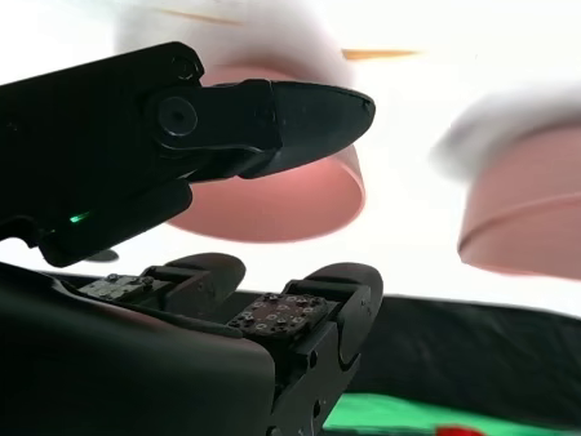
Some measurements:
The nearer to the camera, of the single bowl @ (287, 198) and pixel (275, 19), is pixel (275, 19).
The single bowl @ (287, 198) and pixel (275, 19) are 12 centimeters apart.
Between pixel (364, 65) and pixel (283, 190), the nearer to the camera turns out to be pixel (364, 65).
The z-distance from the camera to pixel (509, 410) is 88 centimeters.
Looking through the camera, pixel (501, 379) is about 90 centimeters away.
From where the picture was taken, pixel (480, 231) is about 26 centimeters away.
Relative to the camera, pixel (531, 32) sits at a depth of 23 centimeters.
